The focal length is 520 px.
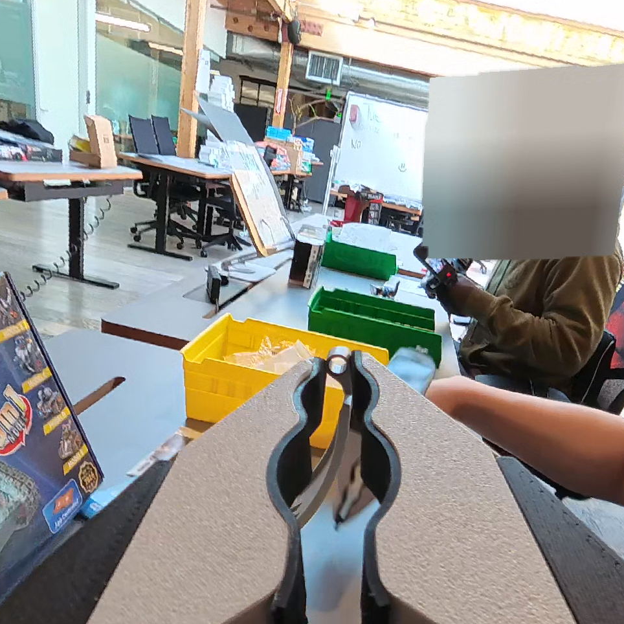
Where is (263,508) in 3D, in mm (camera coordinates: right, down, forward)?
(-8, 33, 81)

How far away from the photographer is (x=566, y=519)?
76 mm

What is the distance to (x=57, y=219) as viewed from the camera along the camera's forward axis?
5190 mm

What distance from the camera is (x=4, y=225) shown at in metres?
4.604

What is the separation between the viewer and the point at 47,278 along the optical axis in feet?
11.464

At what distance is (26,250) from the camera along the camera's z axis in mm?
4043

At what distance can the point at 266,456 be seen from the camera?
9.3 cm

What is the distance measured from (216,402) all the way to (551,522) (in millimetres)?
679

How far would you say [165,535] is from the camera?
7.6cm

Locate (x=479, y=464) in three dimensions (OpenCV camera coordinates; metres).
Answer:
(0.030, 0.028, 0.088)

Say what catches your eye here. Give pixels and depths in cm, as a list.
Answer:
- seated person [542,316]: 124.5 cm

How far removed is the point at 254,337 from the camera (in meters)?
0.894
